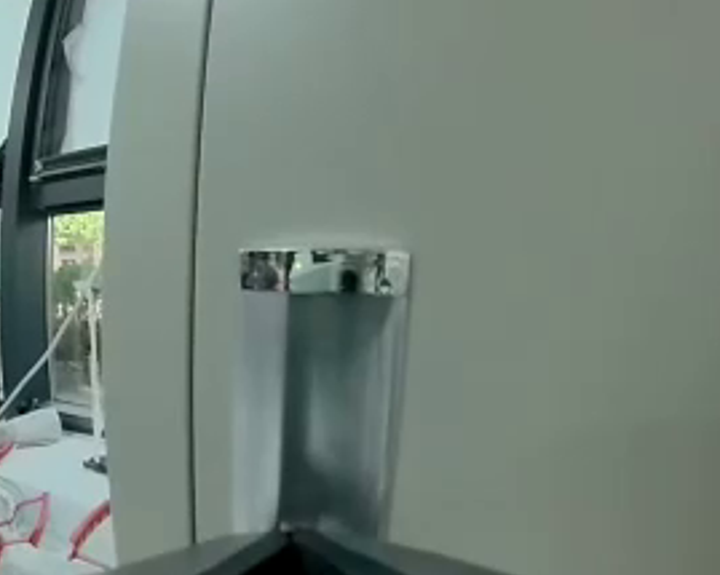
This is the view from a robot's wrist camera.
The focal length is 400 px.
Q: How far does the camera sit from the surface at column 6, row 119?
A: 36.7 inches
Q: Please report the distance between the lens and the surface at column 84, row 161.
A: 33.3 inches
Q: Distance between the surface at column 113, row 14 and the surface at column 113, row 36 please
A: 3.1 inches
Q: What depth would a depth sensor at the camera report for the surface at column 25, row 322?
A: 34.1 inches
